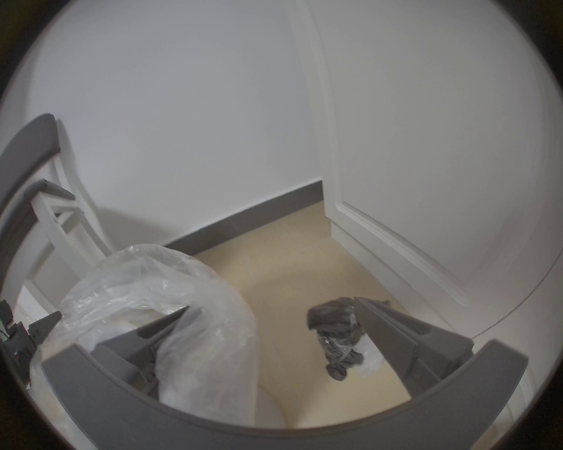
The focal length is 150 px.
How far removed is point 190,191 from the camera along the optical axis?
422mm

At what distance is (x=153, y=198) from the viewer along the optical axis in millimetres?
382

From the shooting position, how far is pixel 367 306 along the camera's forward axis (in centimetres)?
7.4

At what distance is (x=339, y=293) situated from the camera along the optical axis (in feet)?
0.995

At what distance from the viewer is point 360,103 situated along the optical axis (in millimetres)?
155

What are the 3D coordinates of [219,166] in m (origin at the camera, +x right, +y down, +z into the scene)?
(-0.189, -0.177, 0.422)

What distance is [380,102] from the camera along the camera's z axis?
0.427 feet

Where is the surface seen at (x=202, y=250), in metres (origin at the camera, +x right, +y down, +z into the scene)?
(-0.296, 0.094, 0.521)

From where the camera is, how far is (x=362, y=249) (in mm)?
306

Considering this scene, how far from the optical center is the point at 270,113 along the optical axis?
1.297 ft

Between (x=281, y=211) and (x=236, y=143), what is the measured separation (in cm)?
28.1

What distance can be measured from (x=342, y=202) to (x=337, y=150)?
10.6 cm

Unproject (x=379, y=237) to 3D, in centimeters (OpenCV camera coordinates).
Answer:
(16.6, 2.0, 22.9)

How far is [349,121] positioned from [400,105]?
3.38 inches

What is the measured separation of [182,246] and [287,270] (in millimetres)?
391

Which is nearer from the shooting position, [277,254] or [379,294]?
[379,294]

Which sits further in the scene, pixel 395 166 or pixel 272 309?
pixel 272 309

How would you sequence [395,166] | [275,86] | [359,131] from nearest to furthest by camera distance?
1. [395,166]
2. [359,131]
3. [275,86]

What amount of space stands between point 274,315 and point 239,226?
333 millimetres

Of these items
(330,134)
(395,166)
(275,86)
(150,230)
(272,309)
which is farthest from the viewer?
(150,230)

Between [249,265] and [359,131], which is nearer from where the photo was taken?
[359,131]

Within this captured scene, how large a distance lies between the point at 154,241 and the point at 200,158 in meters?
0.339

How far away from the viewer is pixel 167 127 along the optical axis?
31.1 cm
